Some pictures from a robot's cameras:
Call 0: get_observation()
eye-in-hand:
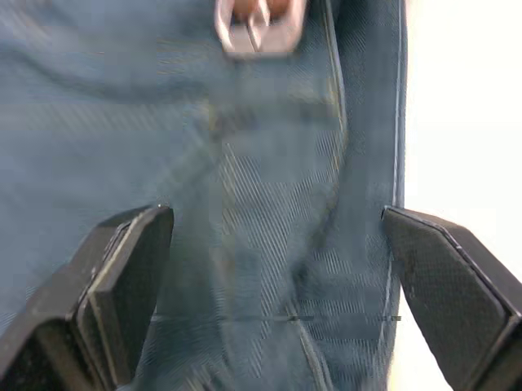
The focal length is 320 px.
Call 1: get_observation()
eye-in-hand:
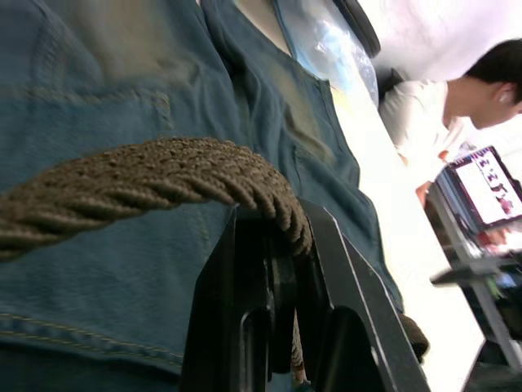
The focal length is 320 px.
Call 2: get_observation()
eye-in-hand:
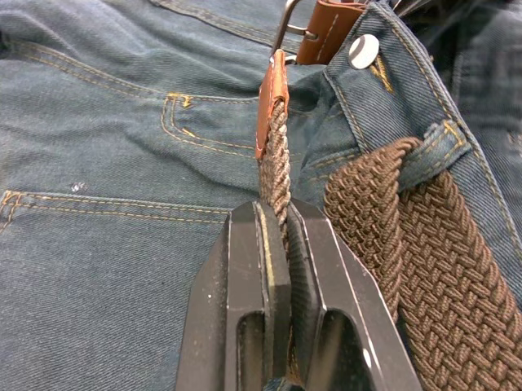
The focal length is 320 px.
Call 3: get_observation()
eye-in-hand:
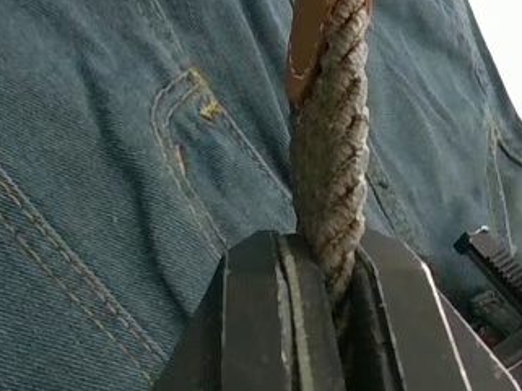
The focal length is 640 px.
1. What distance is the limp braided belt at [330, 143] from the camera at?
Roughly 0.082 meters
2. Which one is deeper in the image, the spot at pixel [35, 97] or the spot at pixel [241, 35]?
The spot at pixel [241, 35]
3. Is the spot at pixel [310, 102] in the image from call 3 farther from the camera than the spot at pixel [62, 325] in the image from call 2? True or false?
False
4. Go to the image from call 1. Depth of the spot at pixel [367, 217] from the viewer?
Roughly 0.423 meters
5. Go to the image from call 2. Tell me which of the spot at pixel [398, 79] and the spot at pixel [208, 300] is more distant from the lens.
The spot at pixel [398, 79]
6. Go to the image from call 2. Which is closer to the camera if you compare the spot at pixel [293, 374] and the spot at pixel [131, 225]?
The spot at pixel [293, 374]
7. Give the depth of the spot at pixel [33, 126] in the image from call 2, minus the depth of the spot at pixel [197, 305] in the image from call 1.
0.150 meters
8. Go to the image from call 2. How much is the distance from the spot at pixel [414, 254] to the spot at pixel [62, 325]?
Roughly 0.162 meters
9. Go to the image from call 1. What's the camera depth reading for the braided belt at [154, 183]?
Roughly 0.059 meters
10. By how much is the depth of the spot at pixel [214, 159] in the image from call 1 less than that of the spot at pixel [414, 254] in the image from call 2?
0.036 meters
